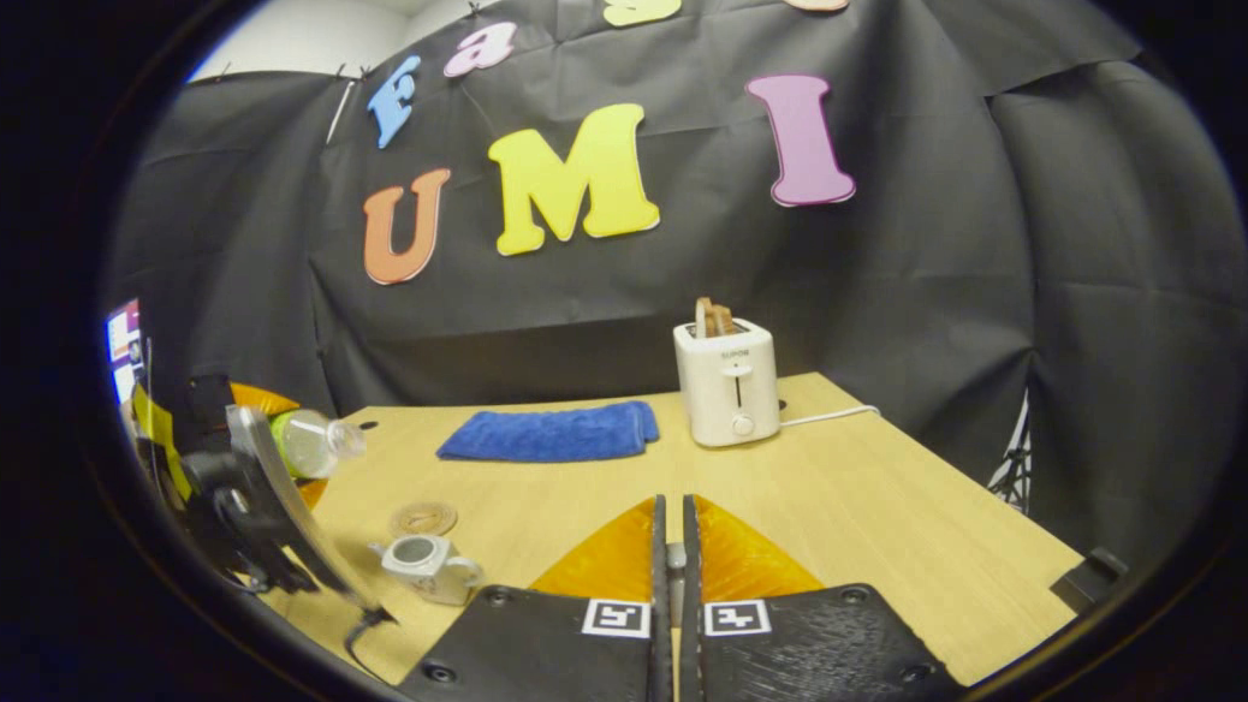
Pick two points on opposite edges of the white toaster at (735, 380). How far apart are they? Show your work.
Actual size: about 12.2 cm
Edge pixels: (681, 387), (776, 376)
Size in the image = sqrt((776 - 681)^2 + (387 - 376)^2) = 96 px
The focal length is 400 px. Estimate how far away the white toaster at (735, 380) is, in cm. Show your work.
Distance = focal length * actual size / size in the image = 400 * 12.2 / 96 = 50.8 cm
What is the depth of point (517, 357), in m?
0.76
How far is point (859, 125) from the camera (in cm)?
51.9
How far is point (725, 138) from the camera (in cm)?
58.3
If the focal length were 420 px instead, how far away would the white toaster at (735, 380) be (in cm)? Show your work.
Distance = focal length * actual size / size in the image = 420 * 12.2 / 96 = 53.4 cm
